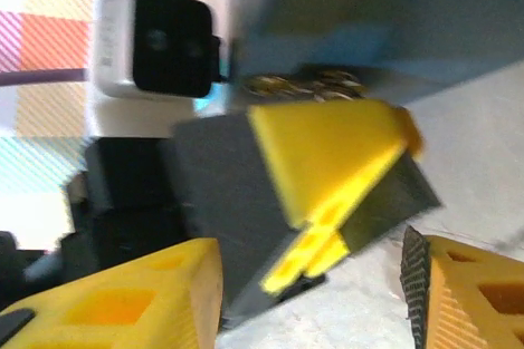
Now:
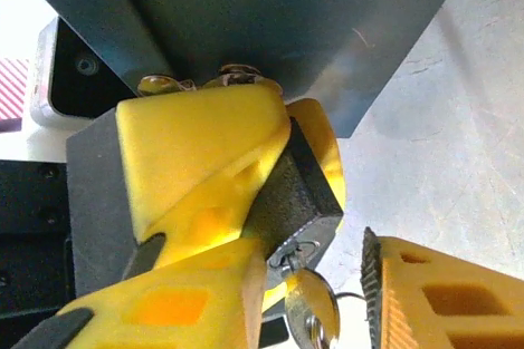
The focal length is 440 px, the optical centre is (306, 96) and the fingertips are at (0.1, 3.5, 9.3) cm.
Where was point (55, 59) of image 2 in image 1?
[134, 36]
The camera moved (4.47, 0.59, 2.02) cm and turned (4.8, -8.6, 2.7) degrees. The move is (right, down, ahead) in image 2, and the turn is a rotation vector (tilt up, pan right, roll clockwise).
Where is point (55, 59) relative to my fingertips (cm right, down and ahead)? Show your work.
Same point in image 1: (134, 36)
Lens distortion: small
Corrected for the turn = (134, 36) rotated by (-4.8, 8.6, -2.7) degrees = (206, 81)
Shift in x = 206 - 55 = 151 px
Pixels from centre = 206 - 306 = -100 px
Depth = (focal length * move right - pixels from centre * move ahead) / shift = (440 * 4.47 - (-100) * 2.02) / 151 = (1966.8 - (-202)) / 151 = 2168.8 / 151 = 14.4 cm
Right of the camera = (x - centre x) * depth / focal length = (55 - 306) * 14.4 / 440 = -8.2 cm
Down from the camera = (y - centre y) * depth / focal length = (59 - 96) * 14.4 / 440 = -1.2 cm
Offset = (right, down, depth) - fingertips = (-8.2, -1.2, 14.4) - (0.1, 3.5, 9.3) = (-8.3, -4.7, 5.1) cm
If I closed now, would that point be between the fingertips? no
